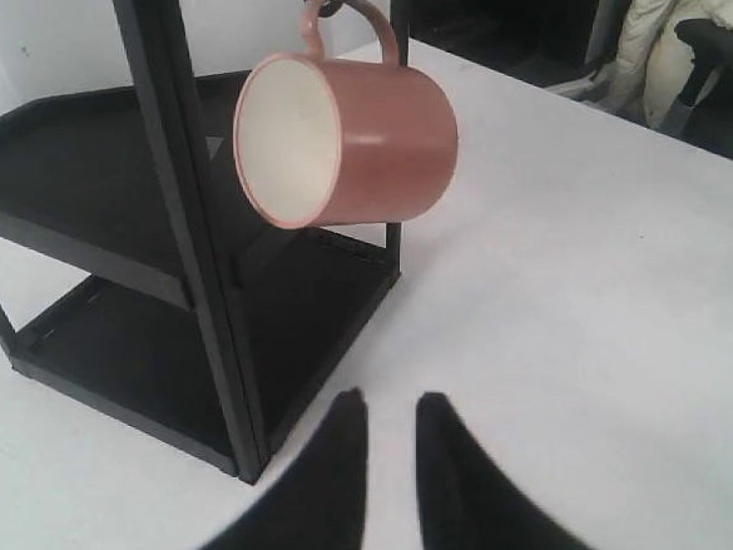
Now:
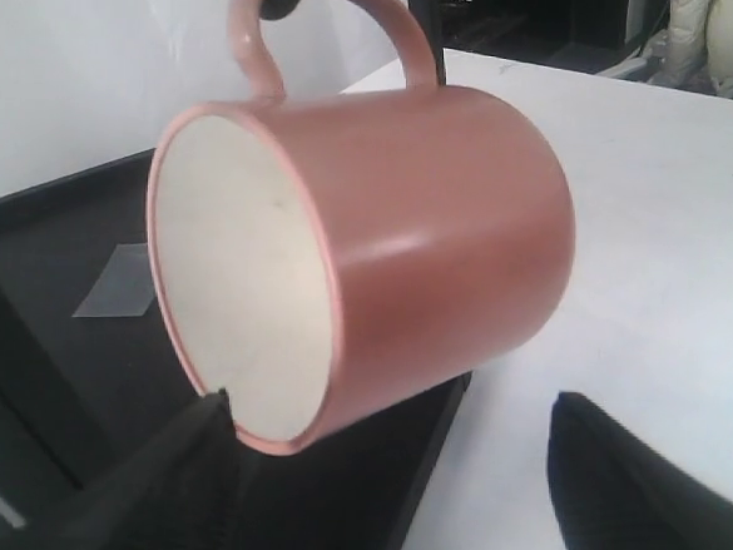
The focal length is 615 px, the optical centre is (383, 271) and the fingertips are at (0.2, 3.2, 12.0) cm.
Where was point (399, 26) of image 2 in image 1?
[379, 22]
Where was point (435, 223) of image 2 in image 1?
[390, 135]
